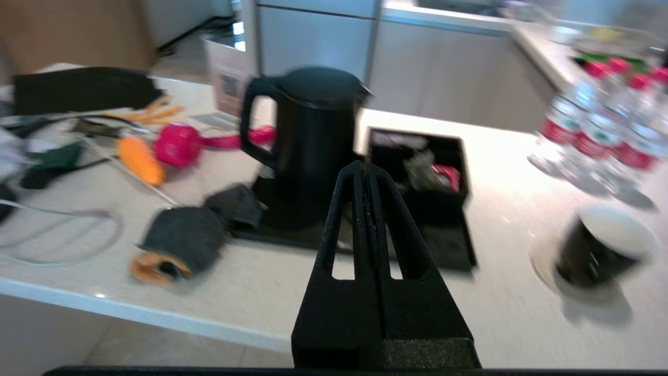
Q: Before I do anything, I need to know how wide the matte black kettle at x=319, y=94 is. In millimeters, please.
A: 170 millimeters
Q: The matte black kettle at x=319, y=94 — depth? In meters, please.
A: 0.455 meters
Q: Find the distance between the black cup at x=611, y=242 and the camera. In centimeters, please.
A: 44.5 centimeters
